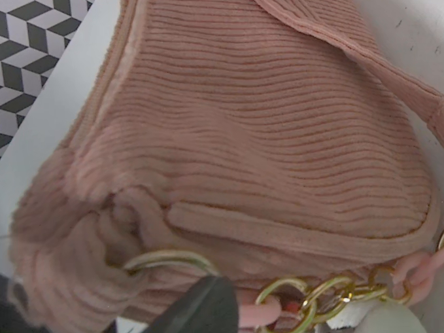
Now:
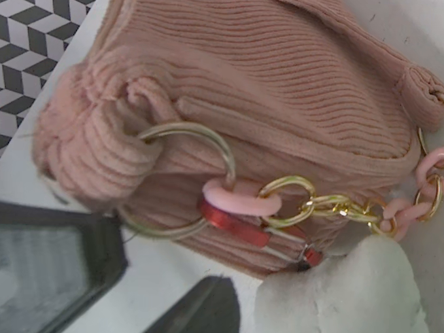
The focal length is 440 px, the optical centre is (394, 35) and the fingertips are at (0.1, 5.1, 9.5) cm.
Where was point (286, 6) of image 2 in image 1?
[304, 38]
